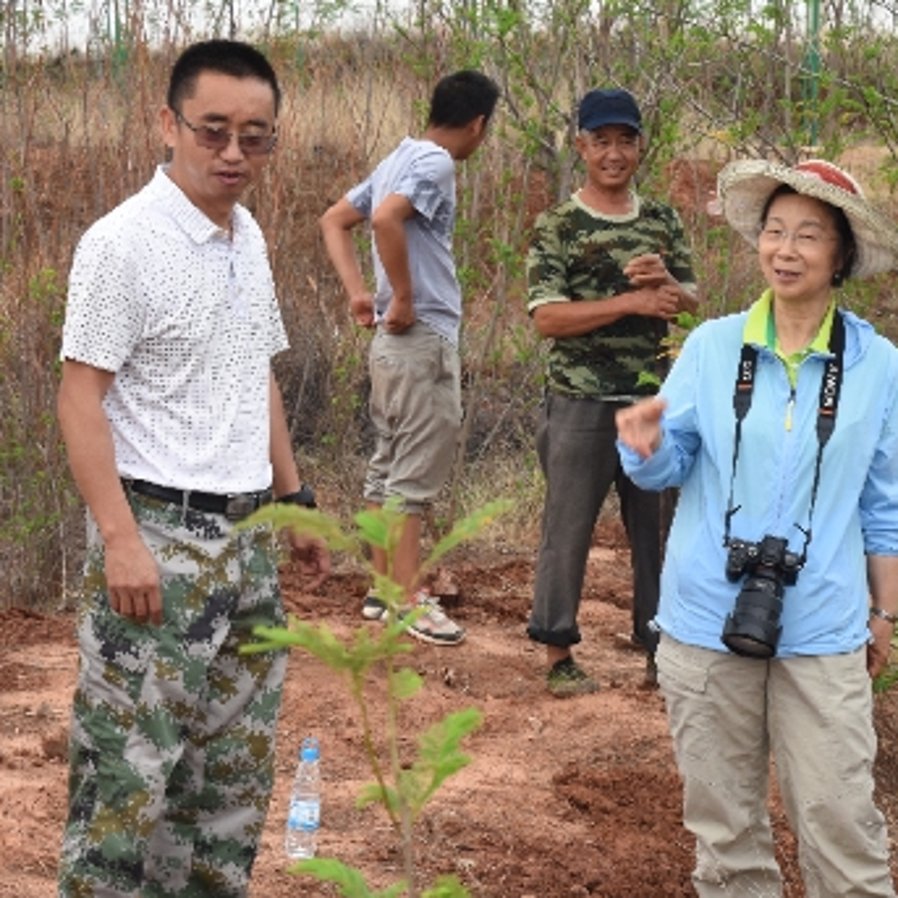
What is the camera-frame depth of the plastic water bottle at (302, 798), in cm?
555.3
